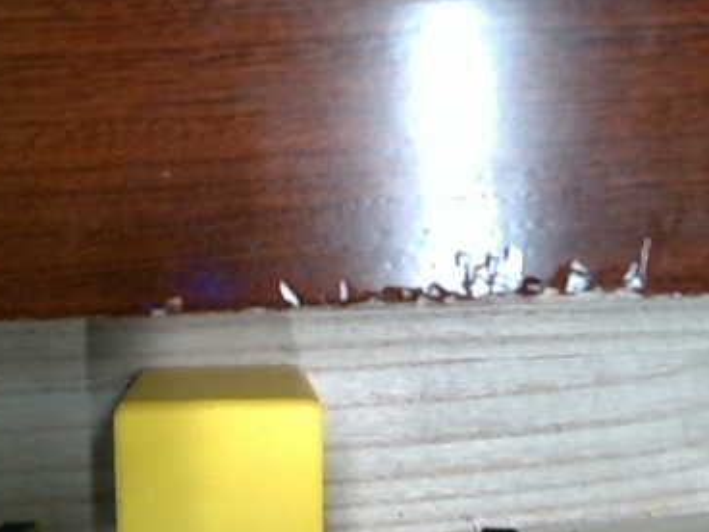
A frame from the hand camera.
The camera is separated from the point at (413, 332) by 22.8 cm.
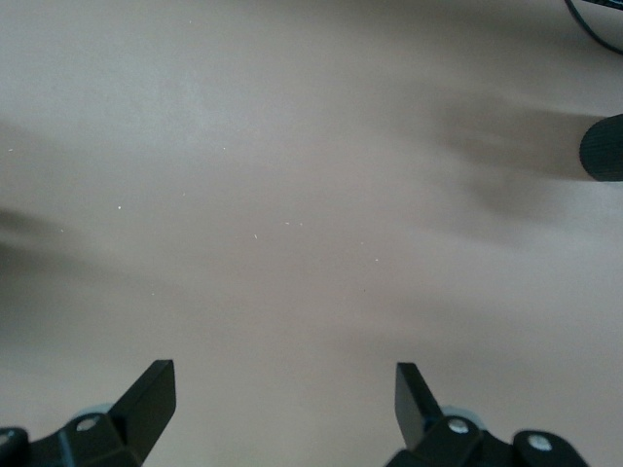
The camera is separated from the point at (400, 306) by 60.4 cm.
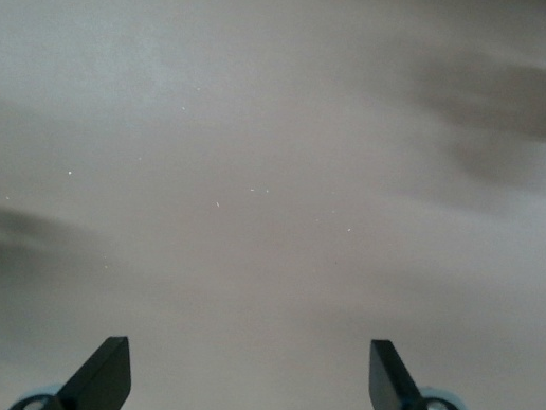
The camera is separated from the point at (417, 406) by 10.8 cm.
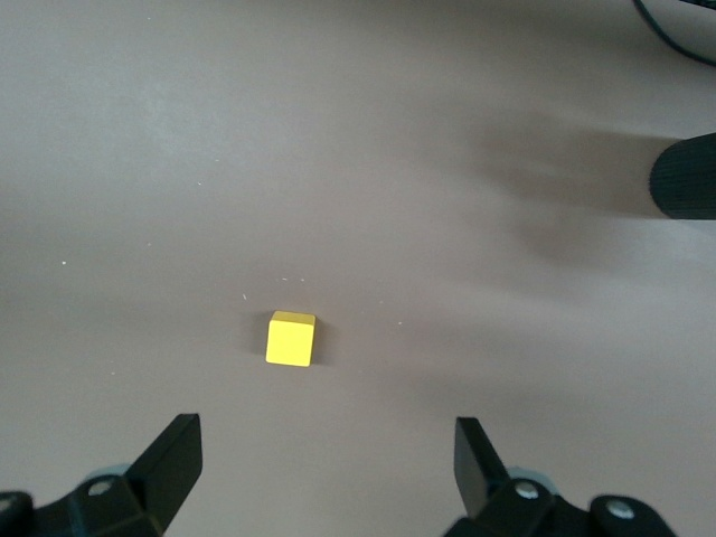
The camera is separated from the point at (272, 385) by 54.7 cm.
